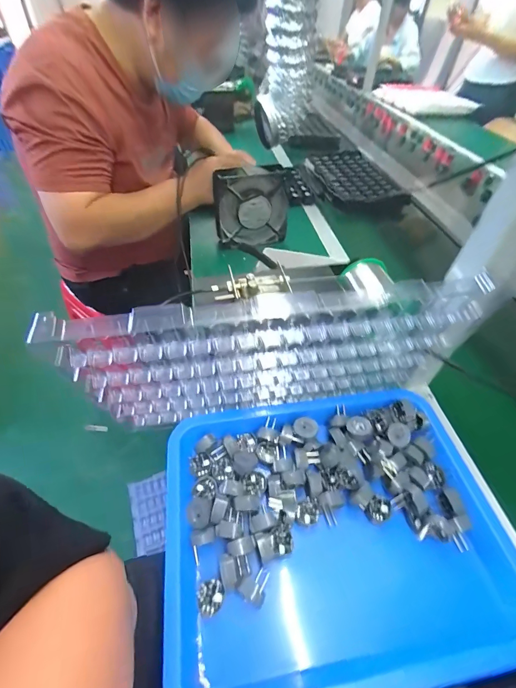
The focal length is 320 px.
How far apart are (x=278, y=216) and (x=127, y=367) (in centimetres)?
51.6

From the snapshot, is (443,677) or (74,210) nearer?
(443,677)

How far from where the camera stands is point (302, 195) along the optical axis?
871 mm

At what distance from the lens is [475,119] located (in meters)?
1.672

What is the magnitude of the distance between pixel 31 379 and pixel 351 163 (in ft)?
5.908

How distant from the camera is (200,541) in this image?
31.8 cm

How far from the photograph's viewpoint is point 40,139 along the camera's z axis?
551 mm

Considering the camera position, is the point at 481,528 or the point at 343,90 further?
the point at 343,90

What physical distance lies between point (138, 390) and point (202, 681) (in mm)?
256

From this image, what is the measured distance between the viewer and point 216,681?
0.879 ft

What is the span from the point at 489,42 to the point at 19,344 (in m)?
2.658

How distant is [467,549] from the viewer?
0.326 meters

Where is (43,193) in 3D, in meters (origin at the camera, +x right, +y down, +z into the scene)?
(-0.370, -0.260, 0.559)

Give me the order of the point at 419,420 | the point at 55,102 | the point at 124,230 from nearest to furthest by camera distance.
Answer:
the point at 419,420, the point at 55,102, the point at 124,230

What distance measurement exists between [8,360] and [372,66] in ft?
8.785

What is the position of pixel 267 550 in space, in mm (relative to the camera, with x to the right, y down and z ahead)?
(10, 207, 325)

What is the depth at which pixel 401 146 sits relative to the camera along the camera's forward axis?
1.323 meters

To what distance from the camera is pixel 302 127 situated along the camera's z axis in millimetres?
1349

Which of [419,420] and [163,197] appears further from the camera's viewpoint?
[163,197]

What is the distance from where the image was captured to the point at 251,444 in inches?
15.82

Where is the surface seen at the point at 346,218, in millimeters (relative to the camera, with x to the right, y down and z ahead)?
(261, -368, 951)

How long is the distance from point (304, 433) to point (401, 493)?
118 millimetres

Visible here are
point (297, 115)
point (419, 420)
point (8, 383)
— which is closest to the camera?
point (419, 420)
